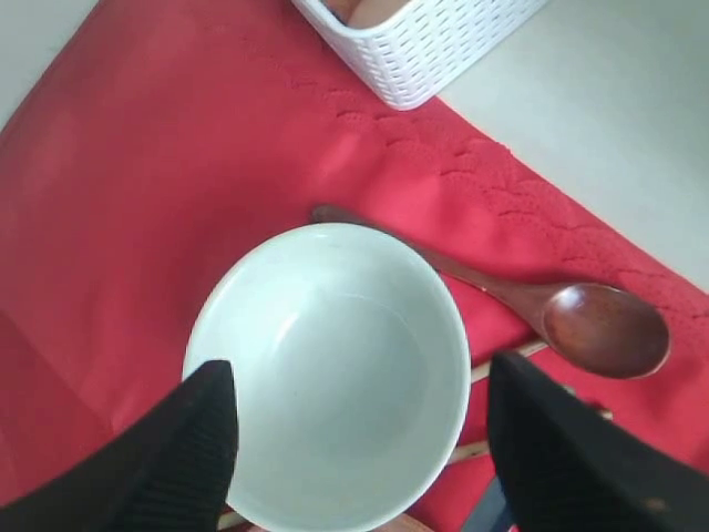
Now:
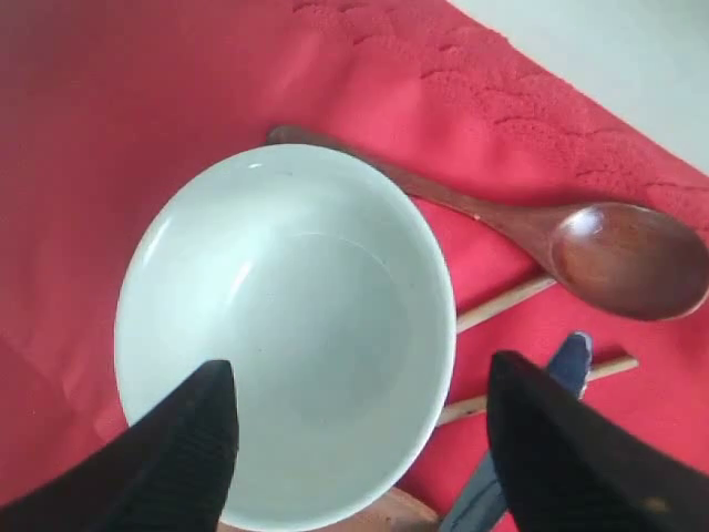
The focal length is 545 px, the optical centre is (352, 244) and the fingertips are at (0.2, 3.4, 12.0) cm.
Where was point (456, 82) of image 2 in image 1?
[468, 181]
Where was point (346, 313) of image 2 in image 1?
[372, 364]
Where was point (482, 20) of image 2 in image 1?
[490, 135]
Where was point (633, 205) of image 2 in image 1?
[607, 286]
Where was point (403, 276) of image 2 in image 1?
[424, 334]
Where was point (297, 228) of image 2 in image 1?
[337, 291]
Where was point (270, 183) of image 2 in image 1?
[319, 253]
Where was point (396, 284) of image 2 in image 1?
[417, 340]
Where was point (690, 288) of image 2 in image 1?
[652, 354]
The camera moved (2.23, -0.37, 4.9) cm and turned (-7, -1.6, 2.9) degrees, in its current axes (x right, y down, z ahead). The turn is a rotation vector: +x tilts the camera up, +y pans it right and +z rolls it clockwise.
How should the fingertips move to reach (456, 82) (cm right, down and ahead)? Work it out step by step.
In image 1: (468, 181)
Lens distortion: small
Corrected for the turn = (468, 181) rotated by (7, 1.6, -2.9) degrees = (482, 105)
Disparity in x = 482 − 456 = 26 px
Pixels from centre = 482 − 352 = 130 px
Depth = (focal length × move right − pixels from centre × move ahead) / disparity = (545 × 2.23 − 130 × 4.9) / 26 = (1215.35 − 637) / 26 = 578.35 / 26 = 22.2 cm
Right of the camera = (x − centre x) × depth / focal length = (456 − 352) × 22.2 / 545 = 4.2 cm
Down from the camera = (y − centre y) × depth / focal length = (82 − 244) × 22.2 / 545 = -6.6 cm
From the fingertips = (right, down, depth) − fingertips = (4.2, -6.6, 22.2) − (0.2, 3.4, 12.0) = (4.0, -10.0, 10.2) cm
Between the fingers? no
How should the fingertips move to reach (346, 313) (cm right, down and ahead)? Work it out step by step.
In image 1: (372, 364)
Lens distortion: small
Corrected for the turn = (372, 364) rotated by (7, 1.6, -2.9) degrees = (391, 294)
Disparity in x = 391 − 346 = 45 px
Pixels from centre = 391 − 352 = 39 px
Depth = (focal length × move right − pixels from centre × move ahead) / disparity = (545 × 2.23 − 39 × 4.9) / 45 = (1215.35 − 191.1) / 45 = 1024.25 / 45 = 22.8 cm
Right of the camera = (x − centre x) × depth / focal length = (346 − 352) × 22.8 / 545 = -0.3 cm
Down from the camera = (y − centre y) × depth / focal length = (313 − 244) × 22.8 / 545 = 2.9 cm
From the fingertips = (right, down, depth) − fingertips = (-0.3, 2.9, 22.8) − (0.2, 3.4, 12.0) = (-0.5, -0.5, 10.8) cm
Between the fingers? no
